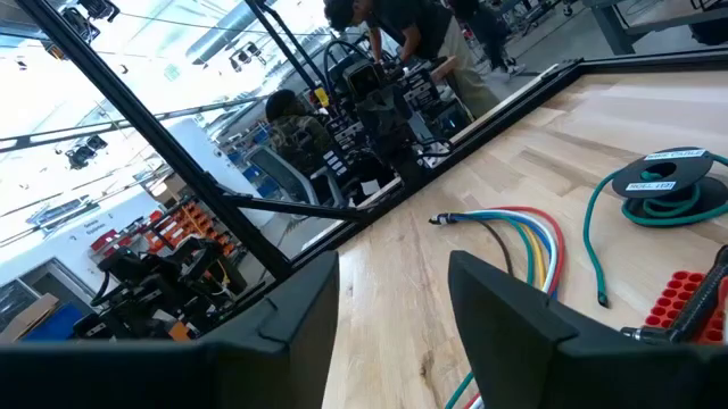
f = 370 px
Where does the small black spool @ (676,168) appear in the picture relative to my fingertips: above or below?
In the picture, the small black spool @ (676,168) is above the fingertips.
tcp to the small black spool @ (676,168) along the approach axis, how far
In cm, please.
Close to 19.4 centimetres.
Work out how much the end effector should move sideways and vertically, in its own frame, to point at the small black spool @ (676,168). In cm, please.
Move the gripper 24.5 centimetres right and 2.4 centimetres down.
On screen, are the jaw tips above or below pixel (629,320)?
In the photo, the jaw tips are above pixel (629,320).
